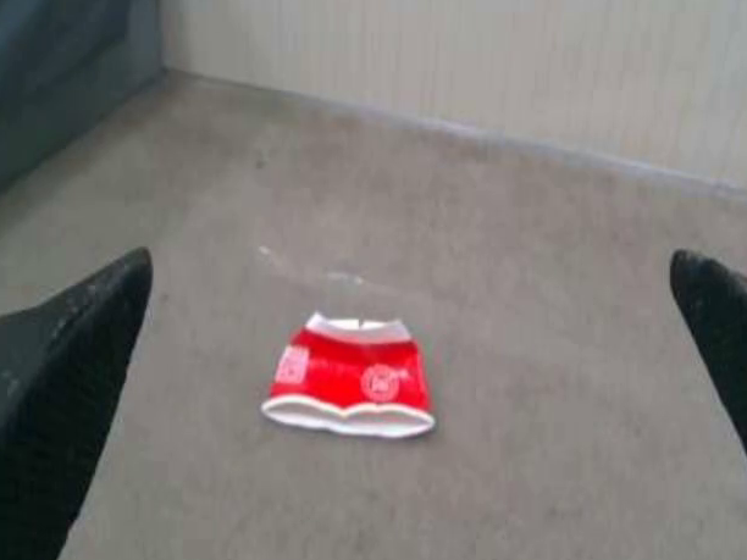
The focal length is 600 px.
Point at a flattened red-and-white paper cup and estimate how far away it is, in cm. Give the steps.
Position in the image: (350, 391)
Edges: (276, 370), (426, 382)
Size in the image = √((426 - 276)² + (382 - 370)²) = 150 px
Real size ≈ 15.5 cm
Depth = focal length × real size / size in the image = 600 × 15.5 / 150 = 62.0 cm
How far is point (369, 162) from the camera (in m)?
1.003
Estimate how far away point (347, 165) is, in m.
0.991
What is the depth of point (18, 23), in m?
0.799
